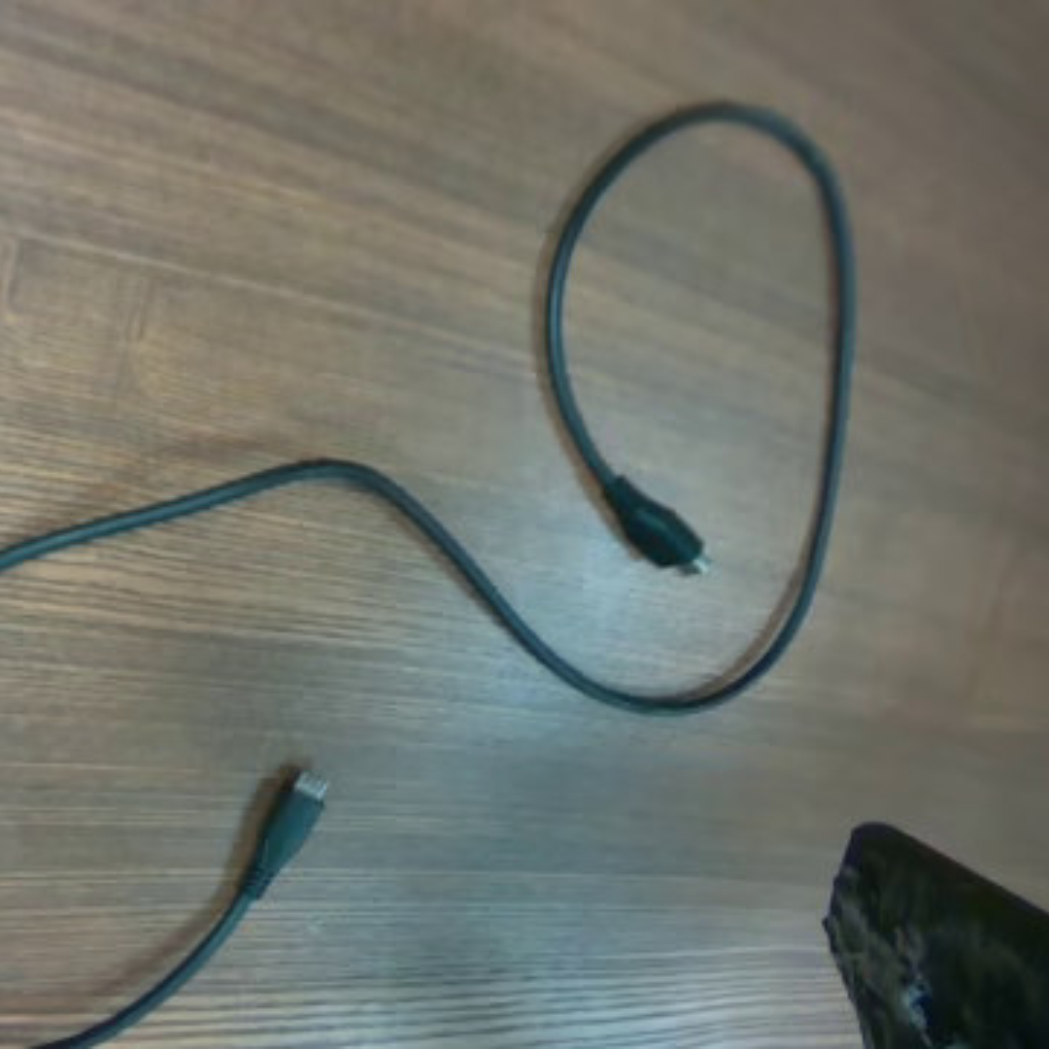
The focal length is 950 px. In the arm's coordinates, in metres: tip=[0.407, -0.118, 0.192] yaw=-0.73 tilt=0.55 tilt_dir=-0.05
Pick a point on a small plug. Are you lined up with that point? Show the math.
Small plug: at (659, 534)
Going straight down, the gripper lands at: (96, 558)
Error right in the picture ≈ 0.207 m
Error up in the picture ≈ -0.002 m
Picture right, in the arm's axes = (cos(yaw), sin(yaw)) = (cos(-0.73), sin(-0.73)) = (0.745, -0.667)
Picture up, in the arm's axes = (-sin(yaw), cos(yaw)) = (0.667, 0.745)
Move = error right × picture right + error up × picture up = 0.207 × (0.745, -0.667) + (-0.002) × (0.667, 0.745) = (0.153, -0.140) m
Target = tip + move = (0.407, -0.118) + (0.153, -0.140) = (0.560, -0.258) m
Length of the move = √(0.153² + (-0.140)²) = 0.207 m
Lined up (within 0.02 m)? 0.207 ≥ 0.02, so no
